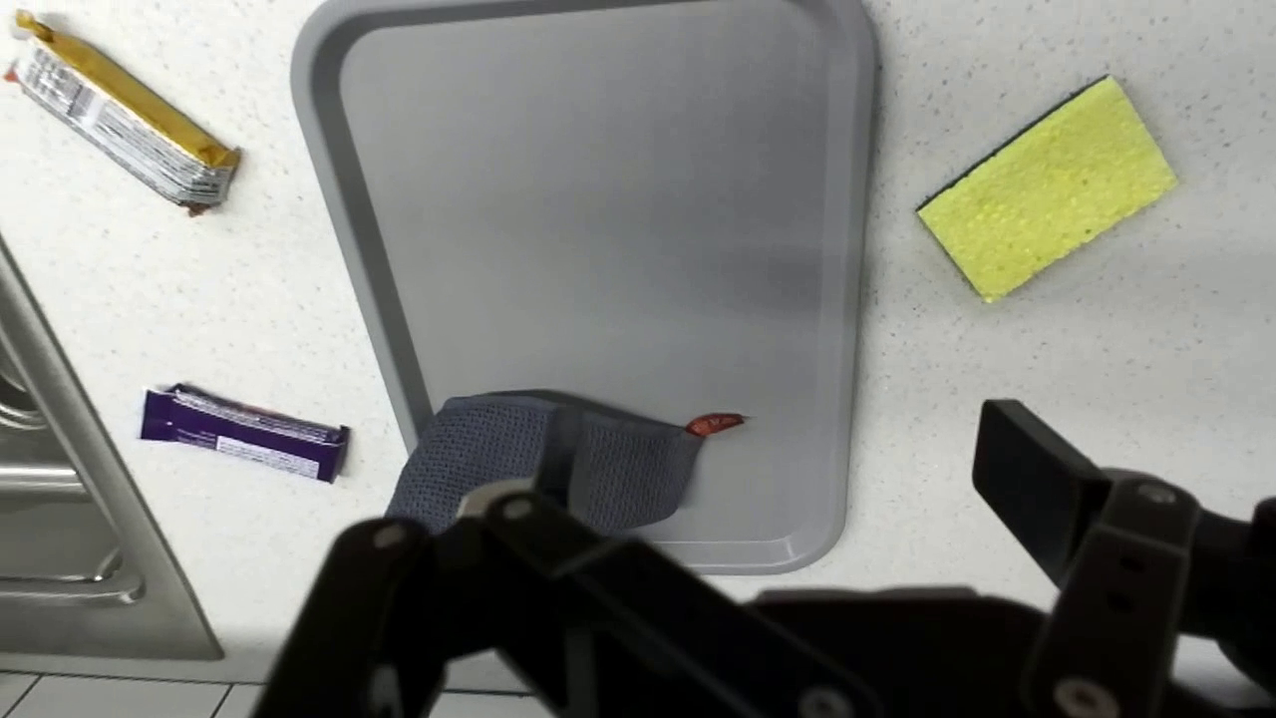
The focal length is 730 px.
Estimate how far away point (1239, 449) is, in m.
0.48
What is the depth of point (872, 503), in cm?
52.6
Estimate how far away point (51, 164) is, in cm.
43.9
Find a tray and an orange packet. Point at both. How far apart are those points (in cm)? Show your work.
Tray: pixel (598, 219), depth ~ 42.7 cm
Orange packet: pixel (125, 117), depth ~ 39.3 cm
Offset in the image plane ~ 25.8 cm
Depth offset = 42.7 - 39.3 = 3.4 cm
Straight-line distance = sqrt(offset in the image plane**2 + depth offset**2) = sqrt(25.8**2 + 3.4**2) = 26.0 cm
